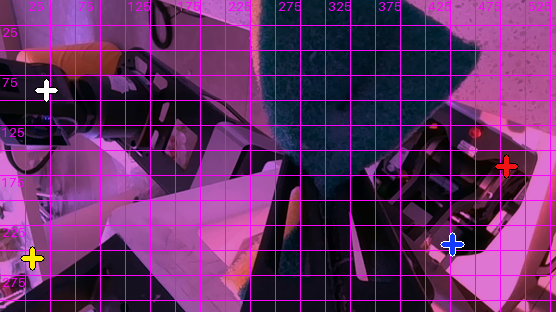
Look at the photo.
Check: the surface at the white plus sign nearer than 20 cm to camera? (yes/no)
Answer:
No
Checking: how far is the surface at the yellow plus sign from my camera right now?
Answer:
Approximately 146.6 cm.
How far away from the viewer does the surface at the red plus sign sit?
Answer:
Somewhere near 101.2 cm.
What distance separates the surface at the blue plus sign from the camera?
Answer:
Roughly 108.9 cm.
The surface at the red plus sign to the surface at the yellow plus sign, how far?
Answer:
Just about 155.5 cm.
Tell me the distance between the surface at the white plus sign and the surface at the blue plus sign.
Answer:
Just about 100.3 cm.
